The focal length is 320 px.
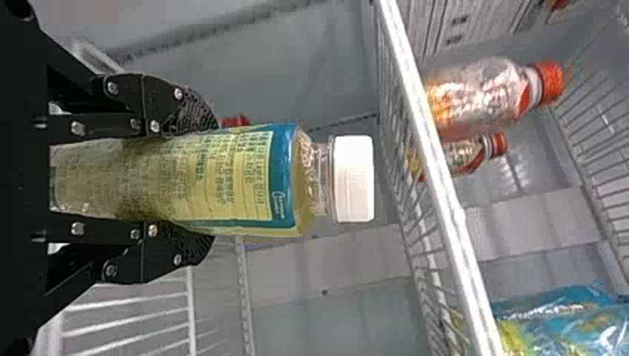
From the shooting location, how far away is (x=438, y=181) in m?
0.21

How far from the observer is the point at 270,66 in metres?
0.40

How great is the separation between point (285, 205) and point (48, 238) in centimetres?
7.8

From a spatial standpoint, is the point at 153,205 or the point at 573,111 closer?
the point at 153,205

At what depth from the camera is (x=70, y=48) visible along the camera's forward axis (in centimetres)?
29.4

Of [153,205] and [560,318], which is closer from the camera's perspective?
[153,205]

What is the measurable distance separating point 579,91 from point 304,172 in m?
0.55

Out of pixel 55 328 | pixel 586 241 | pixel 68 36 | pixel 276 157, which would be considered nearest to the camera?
pixel 276 157

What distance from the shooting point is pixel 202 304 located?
53.2 centimetres

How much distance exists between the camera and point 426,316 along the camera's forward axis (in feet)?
1.57

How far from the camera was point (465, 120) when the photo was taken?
0.28m

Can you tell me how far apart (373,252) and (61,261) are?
459 mm

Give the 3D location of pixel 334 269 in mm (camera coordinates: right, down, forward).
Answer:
(25, 152, 529)

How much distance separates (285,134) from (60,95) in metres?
0.08

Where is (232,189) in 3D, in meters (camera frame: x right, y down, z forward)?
(-0.038, 0.005, 0.139)

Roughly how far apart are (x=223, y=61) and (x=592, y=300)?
0.46 meters

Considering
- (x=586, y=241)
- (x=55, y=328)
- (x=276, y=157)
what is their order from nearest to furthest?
(x=276, y=157) < (x=55, y=328) < (x=586, y=241)

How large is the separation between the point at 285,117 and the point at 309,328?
344mm

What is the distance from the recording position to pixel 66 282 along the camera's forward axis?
0.332 feet

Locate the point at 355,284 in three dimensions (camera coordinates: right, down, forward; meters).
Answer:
(0.057, 0.173, 0.517)

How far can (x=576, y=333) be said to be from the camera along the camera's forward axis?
0.715 ft

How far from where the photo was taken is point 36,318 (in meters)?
0.08
